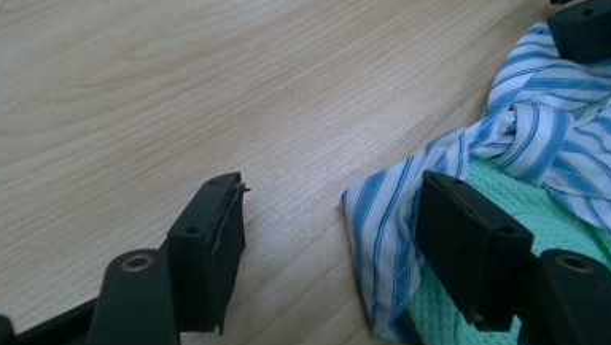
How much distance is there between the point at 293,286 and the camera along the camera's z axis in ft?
0.366

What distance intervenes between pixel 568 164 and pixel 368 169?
0.215 feet

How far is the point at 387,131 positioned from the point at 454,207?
0.062m

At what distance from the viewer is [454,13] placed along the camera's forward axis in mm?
158

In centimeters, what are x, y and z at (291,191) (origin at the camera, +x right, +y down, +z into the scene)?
(-0.5, 0.7, 12.3)

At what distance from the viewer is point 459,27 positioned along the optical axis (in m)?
0.155

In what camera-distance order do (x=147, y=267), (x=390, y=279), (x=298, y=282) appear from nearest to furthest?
(x=147, y=267) < (x=390, y=279) < (x=298, y=282)

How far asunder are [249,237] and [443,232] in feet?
0.204

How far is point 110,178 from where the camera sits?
118 millimetres

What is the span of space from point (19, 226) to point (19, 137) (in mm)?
33

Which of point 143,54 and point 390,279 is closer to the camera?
point 390,279

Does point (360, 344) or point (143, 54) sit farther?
point (143, 54)

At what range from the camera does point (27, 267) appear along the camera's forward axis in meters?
0.106

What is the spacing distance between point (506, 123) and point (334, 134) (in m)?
0.059

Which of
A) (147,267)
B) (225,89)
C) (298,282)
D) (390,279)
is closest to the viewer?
(147,267)

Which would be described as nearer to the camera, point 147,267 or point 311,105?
point 147,267

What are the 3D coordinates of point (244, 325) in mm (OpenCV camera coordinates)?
(-19, 48, 106)

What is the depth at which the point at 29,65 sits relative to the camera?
0.426 ft

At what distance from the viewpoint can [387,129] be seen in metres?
0.134

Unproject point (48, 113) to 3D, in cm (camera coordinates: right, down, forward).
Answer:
(-9.5, -2.2, 12.4)

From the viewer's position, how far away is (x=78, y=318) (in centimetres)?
6.1

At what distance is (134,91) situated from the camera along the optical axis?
0.130 metres

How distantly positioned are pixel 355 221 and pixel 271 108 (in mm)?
59
